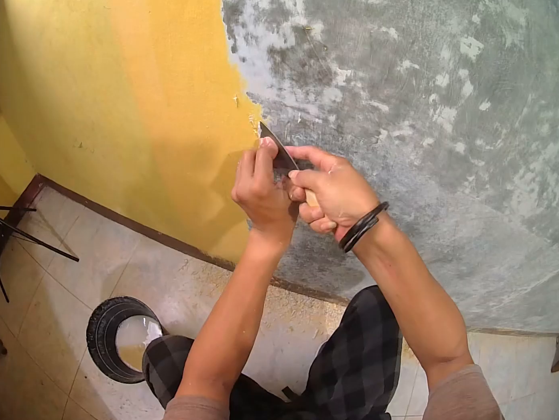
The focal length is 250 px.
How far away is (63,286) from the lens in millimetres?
669

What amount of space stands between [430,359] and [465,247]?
0.829 ft

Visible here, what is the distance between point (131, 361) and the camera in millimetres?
502

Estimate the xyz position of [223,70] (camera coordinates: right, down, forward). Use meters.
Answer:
(-0.067, -0.173, 0.265)

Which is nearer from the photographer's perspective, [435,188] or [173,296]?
[435,188]

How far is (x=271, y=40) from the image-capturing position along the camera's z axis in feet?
0.723

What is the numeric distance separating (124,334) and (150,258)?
0.333 m

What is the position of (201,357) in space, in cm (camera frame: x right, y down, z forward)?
(-10.2, 19.9, 27.9)

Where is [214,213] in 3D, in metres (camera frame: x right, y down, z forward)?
(-0.153, 0.007, 0.568)

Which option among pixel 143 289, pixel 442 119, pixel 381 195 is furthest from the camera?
pixel 143 289

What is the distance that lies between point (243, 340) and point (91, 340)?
1.615 ft

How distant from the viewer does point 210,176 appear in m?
0.458

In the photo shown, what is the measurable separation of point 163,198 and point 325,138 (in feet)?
1.544

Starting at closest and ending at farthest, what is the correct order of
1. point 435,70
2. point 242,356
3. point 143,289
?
point 435,70 → point 242,356 → point 143,289

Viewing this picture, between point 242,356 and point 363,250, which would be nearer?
point 363,250

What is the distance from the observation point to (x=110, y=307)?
20.28 inches

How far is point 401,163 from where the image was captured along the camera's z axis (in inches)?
11.74

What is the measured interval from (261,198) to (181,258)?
0.680 meters

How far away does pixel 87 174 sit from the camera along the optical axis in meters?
0.633

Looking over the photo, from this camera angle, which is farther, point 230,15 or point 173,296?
point 173,296

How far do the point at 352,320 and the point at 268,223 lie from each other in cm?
26.6

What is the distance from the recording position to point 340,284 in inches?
26.30

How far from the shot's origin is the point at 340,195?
0.745ft
